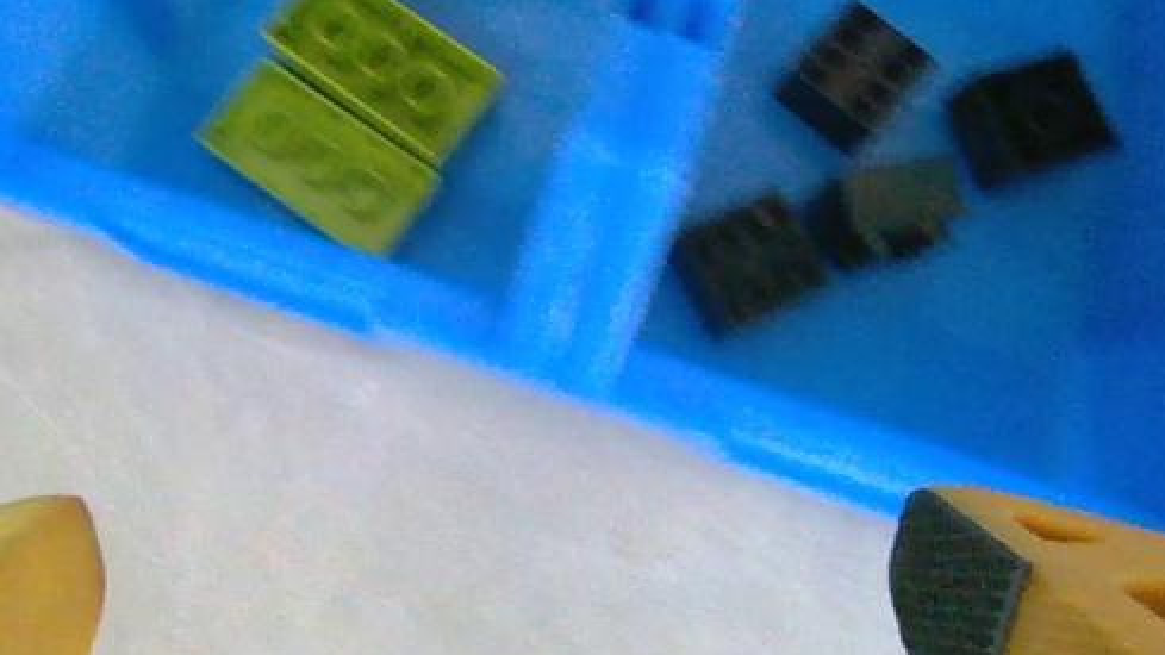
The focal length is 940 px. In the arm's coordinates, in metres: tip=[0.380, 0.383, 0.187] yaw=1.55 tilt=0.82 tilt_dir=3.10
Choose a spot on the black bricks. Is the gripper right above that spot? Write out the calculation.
Black bricks: pixel (856, 72)
Going straight down, the gripper lands at: (486, 541)
Gap right in the picture ≈ 0.106 m
Gap up in the picture ≈ 0.125 m
Picture right, in the arm's axes = (cos(yaw), sin(yaw)) = (cos(1.55), sin(1.55)) = (0.021, 1.000)
Picture up, in the arm's axes = (-sin(yaw), cos(yaw)) = (-1.000, 0.021)
Move = gap right * picture right + gap up * picture up = 0.106 * (0.021, 1.000) + 0.125 * (-1.000, 0.021) = (-0.123, 0.109) m
Target = tip + move = (0.380, 0.383) + (-0.123, 0.109) = (0.257, 0.492) m
Distance to move = sqrt((-0.123)^2 + 0.109^2) = 0.164 m
Lined up (within 0.02 m)? 0.164 >= 0.02, so no
